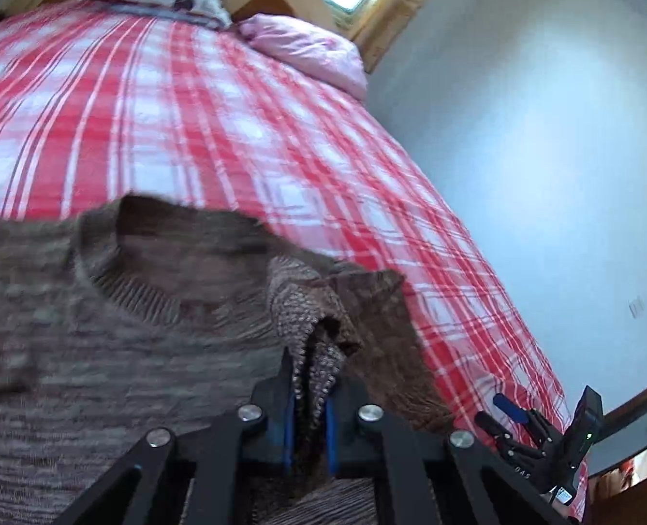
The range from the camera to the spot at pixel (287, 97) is 624 millimetres.
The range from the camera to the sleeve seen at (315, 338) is 104 millimetres.
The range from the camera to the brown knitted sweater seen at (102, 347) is 133 millimetres.
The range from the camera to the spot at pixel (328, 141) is 570 millimetres.
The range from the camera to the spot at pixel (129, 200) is 188 millimetres.
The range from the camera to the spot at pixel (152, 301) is 172 millimetres.
